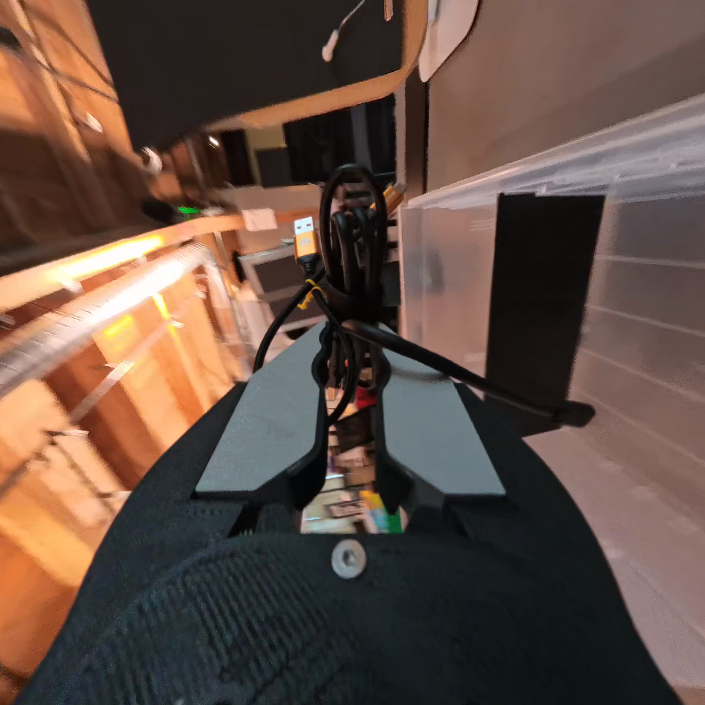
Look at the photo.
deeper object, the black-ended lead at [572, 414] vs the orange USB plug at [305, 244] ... the orange USB plug
